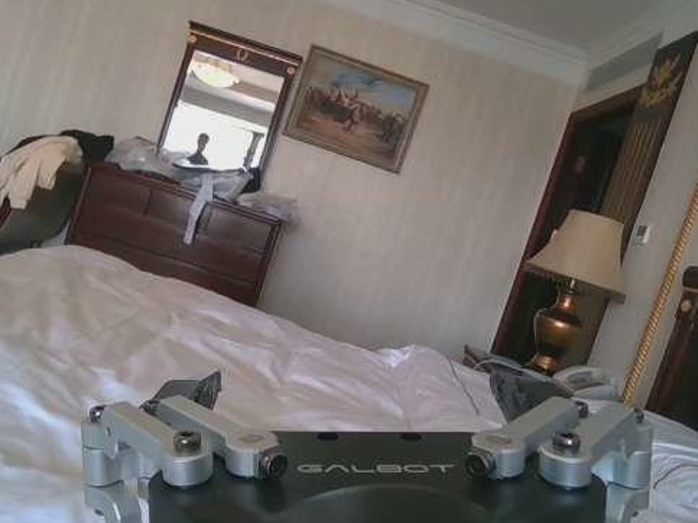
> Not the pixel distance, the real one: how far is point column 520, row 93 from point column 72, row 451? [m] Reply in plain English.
roughly 3.71 m
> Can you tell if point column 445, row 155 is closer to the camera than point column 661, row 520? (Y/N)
N
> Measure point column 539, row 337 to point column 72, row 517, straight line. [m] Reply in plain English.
Roughly 2.32 m in a straight line.
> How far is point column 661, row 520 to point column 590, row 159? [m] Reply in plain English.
That's roughly 3.23 m.
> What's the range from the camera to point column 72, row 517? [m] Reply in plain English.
0.53 m or so.
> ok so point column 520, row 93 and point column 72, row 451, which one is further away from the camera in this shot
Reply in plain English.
I'd go with point column 520, row 93.
